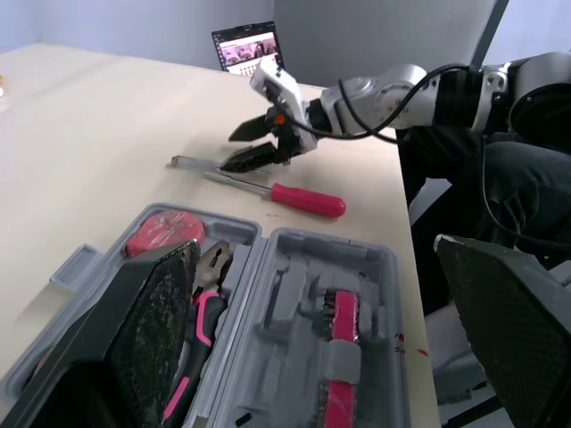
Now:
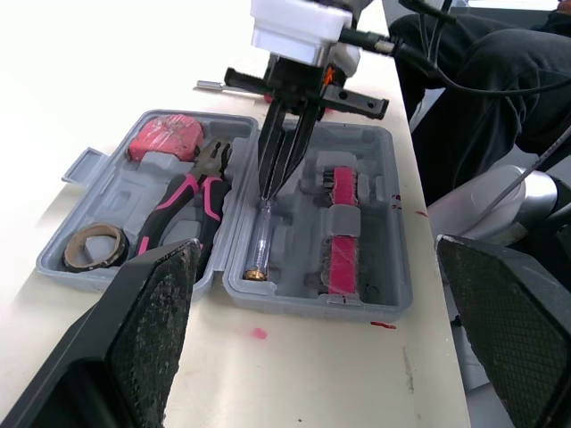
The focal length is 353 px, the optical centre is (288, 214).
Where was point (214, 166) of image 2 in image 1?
[212, 277]
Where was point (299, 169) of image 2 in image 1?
[300, 288]
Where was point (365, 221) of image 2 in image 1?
[365, 359]
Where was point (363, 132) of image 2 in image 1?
[368, 251]
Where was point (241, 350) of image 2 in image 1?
out of view
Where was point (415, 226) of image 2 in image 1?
[416, 369]
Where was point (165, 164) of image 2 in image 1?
hidden
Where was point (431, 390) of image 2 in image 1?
out of view
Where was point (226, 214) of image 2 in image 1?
[218, 341]
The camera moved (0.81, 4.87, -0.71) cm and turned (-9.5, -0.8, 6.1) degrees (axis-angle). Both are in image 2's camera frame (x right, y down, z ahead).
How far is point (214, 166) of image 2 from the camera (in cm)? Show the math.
Same point in image 1: (212, 277)
Lens distortion: small
With the camera's turn undone = (212, 277) rotated by (9.5, 0.8, -6.1) degrees = (222, 225)
Shift in y = 225 - 166 = 59 px
Pixels from centre = 225 - 214 = 11 px
Depth = (focal length · move down - pixels from centre · move ahead) / shift = (353 · 4.87 - 11 · (-0.71)) / 59 = (1719.11 - (-7.81)) / 59 = 1726.92 / 59 = 29.3 cm
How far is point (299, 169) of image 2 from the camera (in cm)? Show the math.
Same point in image 1: (300, 288)
Lens distortion: small
With the camera's turn undone = (300, 288) rotated by (9.5, 0.8, -6.1) degrees = (309, 227)
Shift in y = 227 - 169 = 58 px
Pixels from centre = 227 - 214 = 13 px
Depth = (focal length · move down - pixels from centre · move ahead) / shift = (353 · 4.87 - 13 · (-0.71)) / 58 = (1719.11 - (-9.23)) / 58 = 1728.34 / 58 = 29.8 cm
